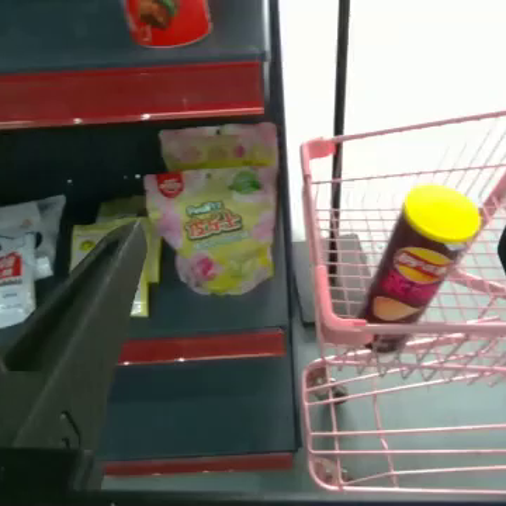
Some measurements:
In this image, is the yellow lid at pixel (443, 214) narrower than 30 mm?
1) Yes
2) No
2
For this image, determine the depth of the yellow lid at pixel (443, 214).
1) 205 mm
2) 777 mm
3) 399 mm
3
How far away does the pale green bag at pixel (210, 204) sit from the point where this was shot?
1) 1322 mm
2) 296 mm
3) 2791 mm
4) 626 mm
4
